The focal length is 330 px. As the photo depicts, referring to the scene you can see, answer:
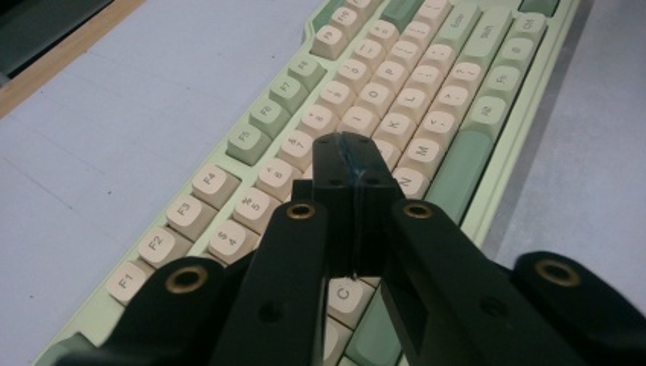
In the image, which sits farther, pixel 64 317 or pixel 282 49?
pixel 282 49

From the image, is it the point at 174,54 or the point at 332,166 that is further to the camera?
the point at 174,54

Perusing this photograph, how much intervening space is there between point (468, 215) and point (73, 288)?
0.713 ft

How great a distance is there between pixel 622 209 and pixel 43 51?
68.78 inches

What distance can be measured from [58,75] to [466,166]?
0.369m

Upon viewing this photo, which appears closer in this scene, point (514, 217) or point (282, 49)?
point (514, 217)

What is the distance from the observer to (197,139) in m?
0.233

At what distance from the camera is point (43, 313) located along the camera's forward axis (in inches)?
7.26

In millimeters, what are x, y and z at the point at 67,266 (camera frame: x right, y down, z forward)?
(-154, 51, 198)

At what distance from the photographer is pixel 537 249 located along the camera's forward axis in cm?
15.2

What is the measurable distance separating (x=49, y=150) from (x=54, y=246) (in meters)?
0.095

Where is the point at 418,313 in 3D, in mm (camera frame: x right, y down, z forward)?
(22, 29, 74)

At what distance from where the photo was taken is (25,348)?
0.576 feet

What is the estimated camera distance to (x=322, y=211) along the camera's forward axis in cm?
7.9

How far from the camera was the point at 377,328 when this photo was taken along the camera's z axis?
0.402ft

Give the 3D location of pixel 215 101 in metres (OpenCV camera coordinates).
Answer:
(-0.081, -0.062, 0.250)

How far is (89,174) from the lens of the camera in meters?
0.235

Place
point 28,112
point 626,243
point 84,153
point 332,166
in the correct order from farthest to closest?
point 28,112
point 84,153
point 626,243
point 332,166

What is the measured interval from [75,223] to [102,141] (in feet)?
0.230

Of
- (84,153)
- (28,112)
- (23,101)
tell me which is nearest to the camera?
(84,153)

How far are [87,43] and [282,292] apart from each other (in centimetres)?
42.9

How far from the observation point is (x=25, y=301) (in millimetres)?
191

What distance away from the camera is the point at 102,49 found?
322mm
